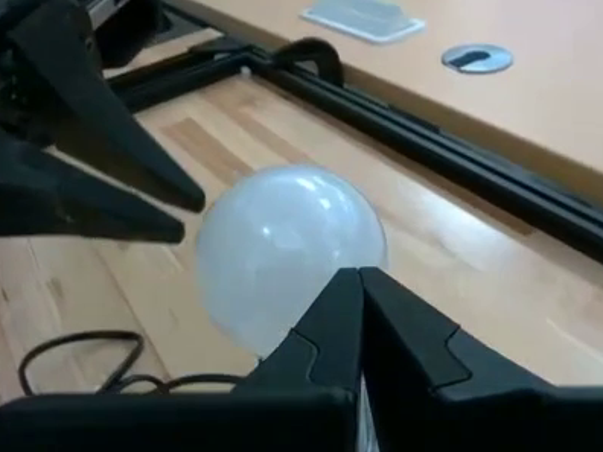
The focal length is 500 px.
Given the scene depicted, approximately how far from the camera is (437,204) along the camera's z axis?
14.22 inches

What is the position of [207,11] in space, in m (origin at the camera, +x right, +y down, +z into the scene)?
(-0.150, -0.345, 0.790)

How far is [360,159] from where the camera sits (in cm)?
41.8

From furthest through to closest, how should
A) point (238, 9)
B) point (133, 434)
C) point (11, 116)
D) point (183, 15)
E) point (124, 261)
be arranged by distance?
point (183, 15)
point (238, 9)
point (124, 261)
point (11, 116)
point (133, 434)

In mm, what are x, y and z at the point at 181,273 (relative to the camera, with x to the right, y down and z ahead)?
(-80, 32, 342)

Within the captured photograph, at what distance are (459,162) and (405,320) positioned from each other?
0.314m

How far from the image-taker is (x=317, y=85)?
1.664 feet

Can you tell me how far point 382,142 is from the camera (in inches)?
16.98

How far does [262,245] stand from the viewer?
0.132 meters

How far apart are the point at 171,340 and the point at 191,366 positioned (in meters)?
0.025

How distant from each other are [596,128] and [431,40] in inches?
9.64

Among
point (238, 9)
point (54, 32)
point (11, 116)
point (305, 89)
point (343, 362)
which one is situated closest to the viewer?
point (343, 362)

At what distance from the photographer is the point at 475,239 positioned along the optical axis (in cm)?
32.8

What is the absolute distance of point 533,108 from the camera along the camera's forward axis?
430mm

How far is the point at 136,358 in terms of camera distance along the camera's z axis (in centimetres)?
29.2

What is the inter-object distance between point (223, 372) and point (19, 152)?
0.171m

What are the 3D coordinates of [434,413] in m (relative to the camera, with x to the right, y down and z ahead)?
(0.016, 0.023, 0.061)

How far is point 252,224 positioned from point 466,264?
0.215 metres

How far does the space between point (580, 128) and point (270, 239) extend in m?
0.369

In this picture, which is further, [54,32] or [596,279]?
[596,279]

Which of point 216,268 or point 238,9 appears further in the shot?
point 238,9

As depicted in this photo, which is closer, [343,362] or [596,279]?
[343,362]

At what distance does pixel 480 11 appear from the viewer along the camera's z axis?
627 millimetres
